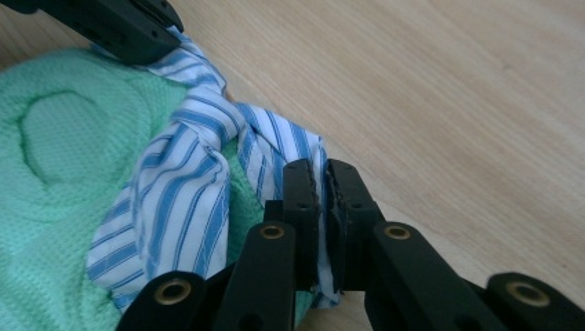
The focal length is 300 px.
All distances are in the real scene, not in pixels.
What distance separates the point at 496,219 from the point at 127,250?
0.132 m

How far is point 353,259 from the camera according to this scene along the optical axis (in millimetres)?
71

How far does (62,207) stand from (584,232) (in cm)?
19.3

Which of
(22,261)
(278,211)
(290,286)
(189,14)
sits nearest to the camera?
(290,286)

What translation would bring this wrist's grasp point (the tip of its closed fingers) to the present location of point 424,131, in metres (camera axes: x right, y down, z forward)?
(0.046, -0.020, 0.012)

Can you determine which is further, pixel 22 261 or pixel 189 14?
pixel 189 14

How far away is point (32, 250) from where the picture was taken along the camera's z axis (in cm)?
10.6

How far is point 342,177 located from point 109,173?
3.42 inches

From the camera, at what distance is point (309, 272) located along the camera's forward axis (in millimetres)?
72

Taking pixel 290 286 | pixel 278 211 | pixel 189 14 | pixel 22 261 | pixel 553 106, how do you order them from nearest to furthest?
1. pixel 290 286
2. pixel 278 211
3. pixel 22 261
4. pixel 553 106
5. pixel 189 14

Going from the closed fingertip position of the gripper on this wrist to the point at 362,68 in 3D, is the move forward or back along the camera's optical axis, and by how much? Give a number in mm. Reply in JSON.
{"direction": "forward", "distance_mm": 23}

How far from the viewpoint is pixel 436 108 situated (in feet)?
0.418

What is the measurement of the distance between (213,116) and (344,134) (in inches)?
2.12

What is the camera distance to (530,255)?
0.352 feet

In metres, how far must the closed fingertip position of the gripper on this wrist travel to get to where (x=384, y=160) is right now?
0.031

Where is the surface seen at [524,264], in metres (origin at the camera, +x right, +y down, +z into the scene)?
(0.083, 0.035, 0.106)

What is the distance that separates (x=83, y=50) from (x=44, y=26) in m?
0.046

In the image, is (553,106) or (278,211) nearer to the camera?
(278,211)

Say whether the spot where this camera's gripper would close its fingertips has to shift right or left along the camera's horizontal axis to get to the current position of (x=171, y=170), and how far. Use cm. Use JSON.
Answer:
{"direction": "left", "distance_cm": 4.8}

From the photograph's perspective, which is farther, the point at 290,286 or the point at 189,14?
the point at 189,14

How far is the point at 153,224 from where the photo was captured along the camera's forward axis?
0.309 feet

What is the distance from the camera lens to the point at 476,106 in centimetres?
12.7

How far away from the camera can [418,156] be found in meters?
0.121

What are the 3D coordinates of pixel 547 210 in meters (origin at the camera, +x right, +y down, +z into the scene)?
(0.096, 0.017, 0.112)

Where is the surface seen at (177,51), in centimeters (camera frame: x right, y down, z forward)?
(-4.8, -4.7, 12.5)

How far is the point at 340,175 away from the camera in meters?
0.084

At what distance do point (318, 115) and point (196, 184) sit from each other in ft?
0.194
